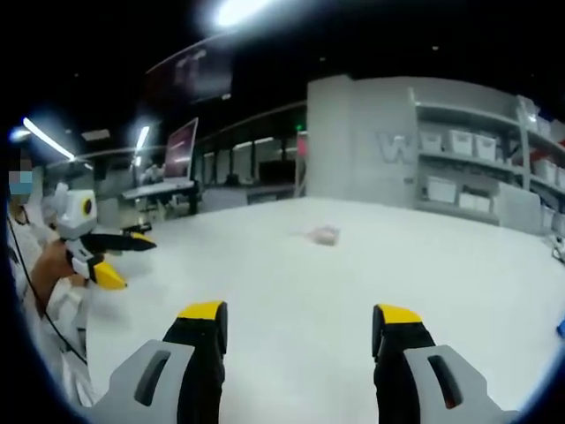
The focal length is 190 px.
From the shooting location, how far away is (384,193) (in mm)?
2794

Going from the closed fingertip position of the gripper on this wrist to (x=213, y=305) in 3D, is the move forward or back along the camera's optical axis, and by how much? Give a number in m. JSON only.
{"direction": "back", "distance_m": 0.043}

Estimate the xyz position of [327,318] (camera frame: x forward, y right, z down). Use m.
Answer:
(0.187, 0.036, 0.113)

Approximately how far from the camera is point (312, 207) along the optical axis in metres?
0.912

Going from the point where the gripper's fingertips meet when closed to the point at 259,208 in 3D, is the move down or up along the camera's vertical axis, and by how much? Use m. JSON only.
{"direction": "up", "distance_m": 0.097}

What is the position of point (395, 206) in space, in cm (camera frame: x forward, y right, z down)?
(273.3, 160.9, -19.1)

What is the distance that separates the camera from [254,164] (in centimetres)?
408.8

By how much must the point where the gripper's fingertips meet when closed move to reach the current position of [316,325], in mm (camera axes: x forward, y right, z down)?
(48, 11, 60)

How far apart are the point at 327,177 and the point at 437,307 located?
117.67 inches

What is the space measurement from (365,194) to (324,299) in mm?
2999

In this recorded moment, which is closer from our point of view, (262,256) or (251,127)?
(262,256)

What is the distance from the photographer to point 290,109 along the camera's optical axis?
3.429 meters

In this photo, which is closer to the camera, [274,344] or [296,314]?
[274,344]

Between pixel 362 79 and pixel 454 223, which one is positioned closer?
pixel 454 223

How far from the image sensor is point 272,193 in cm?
271.2

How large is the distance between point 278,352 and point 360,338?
8.2 centimetres

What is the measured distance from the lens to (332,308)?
0.204m

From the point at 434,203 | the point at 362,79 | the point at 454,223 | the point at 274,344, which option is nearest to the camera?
the point at 274,344

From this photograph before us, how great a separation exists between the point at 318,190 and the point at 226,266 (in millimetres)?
2937

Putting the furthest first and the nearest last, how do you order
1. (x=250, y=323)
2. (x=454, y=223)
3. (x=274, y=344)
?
(x=454, y=223)
(x=250, y=323)
(x=274, y=344)

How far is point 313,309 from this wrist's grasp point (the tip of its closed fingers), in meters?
0.093

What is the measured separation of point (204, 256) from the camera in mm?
331

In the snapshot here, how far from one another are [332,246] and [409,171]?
2.877m

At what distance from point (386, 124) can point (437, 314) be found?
3192 mm

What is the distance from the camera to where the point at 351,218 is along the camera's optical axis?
686mm

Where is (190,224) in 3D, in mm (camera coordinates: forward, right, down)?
(547, -349, 22)

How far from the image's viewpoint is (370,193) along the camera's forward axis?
9.555 ft
